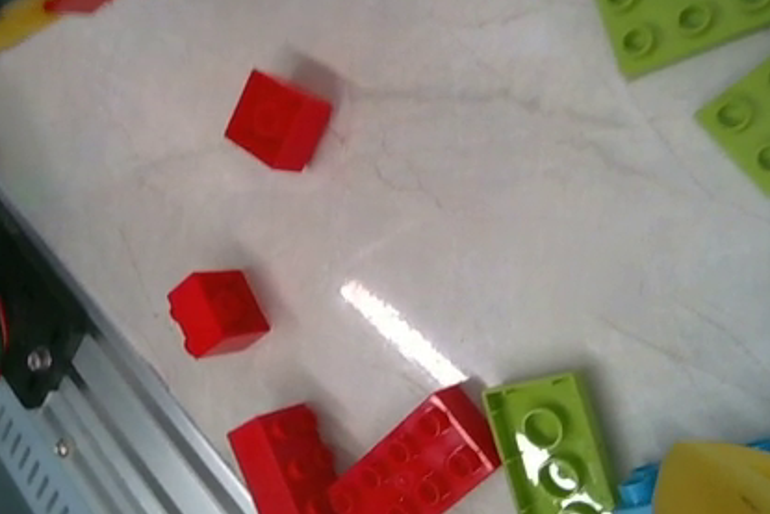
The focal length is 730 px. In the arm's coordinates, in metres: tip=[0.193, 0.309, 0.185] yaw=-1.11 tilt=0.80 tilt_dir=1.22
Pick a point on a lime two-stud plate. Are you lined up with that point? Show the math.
Lime two-stud plate: at (555, 477)
Spot straight below the gripper: (604, 354)
Gap right in the picture ≈ -0.015 m
Gap up in the picture ≈ -0.039 m
Picture right, in the arm's axes = (cos(yaw), sin(yaw)) = (cos(-1.11), sin(-1.11)) = (0.445, -0.896)
Picture up, in the arm's axes = (-sin(yaw), cos(yaw)) = (0.896, 0.445)
Move = gap right * picture right + gap up * picture up = -0.015 * (0.445, -0.896) + (-0.039) * (0.896, 0.445) = (-0.042, -0.004) m
Goal = tip + move = (0.193, 0.309) + (-0.042, -0.004) = (0.151, 0.305) m
Length of the move = sqrt((-0.042)^2 + (-0.004)^2) = 0.042 m
Lined up (within 0.02 m)? 0.042 >= 0.02, so no
